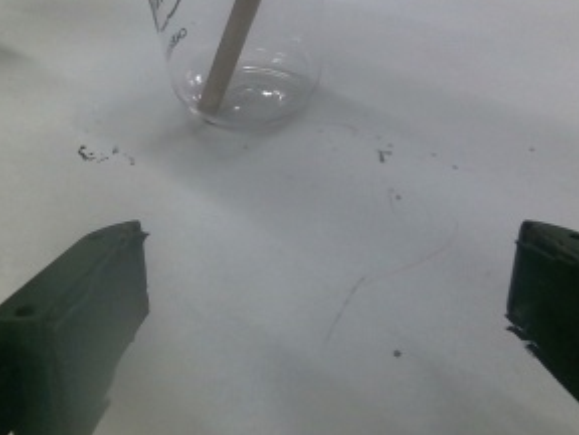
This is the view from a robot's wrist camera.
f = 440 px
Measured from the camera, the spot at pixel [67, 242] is 6.2 inches away.
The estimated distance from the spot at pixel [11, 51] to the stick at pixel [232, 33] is 6.7 inches.
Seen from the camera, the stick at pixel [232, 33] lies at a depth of 6.9 inches.
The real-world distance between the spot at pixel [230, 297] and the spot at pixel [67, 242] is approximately 2.6 inches.
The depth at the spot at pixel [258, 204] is 6.6 inches.
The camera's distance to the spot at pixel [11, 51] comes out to 10.3 inches.
